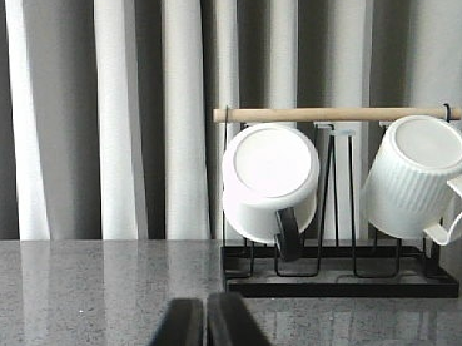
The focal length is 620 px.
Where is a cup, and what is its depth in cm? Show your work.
Position in the image: (415, 178)
Edges: (403, 237), (450, 126)
Size in pixels = √((450 - 403)² + (237 - 126)²) = 121 px
True size ≈ 11.4 cm
Distance = focal length · true size / size in pixels = 620 · 11.4 / 121 = 58.4 cm
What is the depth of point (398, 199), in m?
0.576
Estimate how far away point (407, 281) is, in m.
0.620
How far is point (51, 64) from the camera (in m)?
0.765
